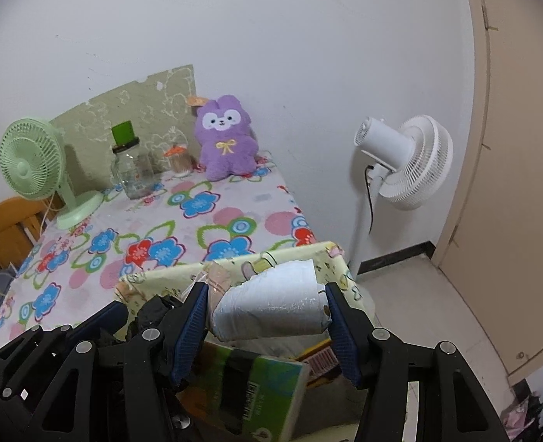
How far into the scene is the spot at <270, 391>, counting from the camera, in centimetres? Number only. 10
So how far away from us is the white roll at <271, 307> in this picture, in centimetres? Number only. 10
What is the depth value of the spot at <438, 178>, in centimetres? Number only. 47
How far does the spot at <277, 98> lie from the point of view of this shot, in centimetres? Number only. 60
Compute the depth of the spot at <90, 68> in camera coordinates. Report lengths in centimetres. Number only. 41
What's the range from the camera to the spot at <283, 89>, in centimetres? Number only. 58
